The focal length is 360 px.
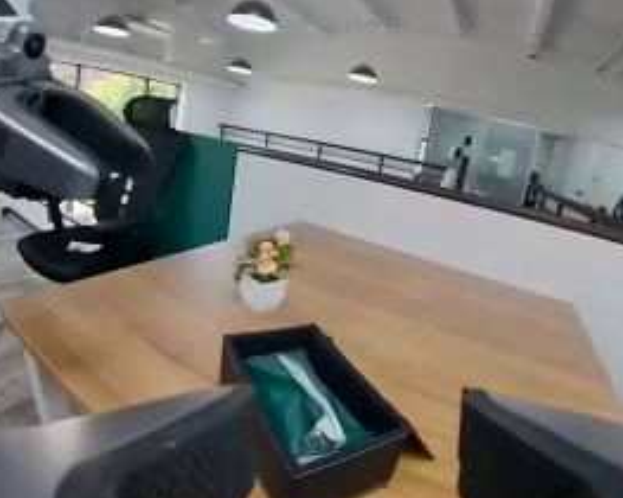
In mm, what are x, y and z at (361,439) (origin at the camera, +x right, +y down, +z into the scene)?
(44, 186, 328)

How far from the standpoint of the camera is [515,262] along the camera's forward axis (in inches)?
40.98

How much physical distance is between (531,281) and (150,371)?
3.533ft

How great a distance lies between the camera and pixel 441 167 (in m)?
5.74

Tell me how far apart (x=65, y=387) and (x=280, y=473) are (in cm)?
31.1

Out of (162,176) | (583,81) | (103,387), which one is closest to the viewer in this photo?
(103,387)

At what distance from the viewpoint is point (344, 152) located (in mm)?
6365

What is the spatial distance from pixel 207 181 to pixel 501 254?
129.0 centimetres

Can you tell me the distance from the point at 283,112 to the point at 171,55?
229.5 centimetres

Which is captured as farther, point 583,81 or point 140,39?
point 140,39

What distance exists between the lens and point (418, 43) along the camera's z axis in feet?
17.65

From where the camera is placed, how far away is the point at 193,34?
5.85m

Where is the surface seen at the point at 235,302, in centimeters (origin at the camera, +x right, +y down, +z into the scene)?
(-15.1, 10.6, 71.7)

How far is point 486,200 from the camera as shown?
1.08 m

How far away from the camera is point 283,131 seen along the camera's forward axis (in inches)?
267.91

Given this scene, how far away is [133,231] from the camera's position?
61.28 inches

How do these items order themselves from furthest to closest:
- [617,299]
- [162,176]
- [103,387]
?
[162,176]
[617,299]
[103,387]

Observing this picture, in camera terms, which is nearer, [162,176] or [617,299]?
[617,299]

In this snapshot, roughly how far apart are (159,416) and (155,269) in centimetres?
78.1

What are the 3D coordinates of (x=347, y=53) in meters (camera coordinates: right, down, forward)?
(0.567, -3.516, 5.886)

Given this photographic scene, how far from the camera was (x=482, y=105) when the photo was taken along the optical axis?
5165 mm

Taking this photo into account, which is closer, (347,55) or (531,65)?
(531,65)

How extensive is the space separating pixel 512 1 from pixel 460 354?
530.4 cm
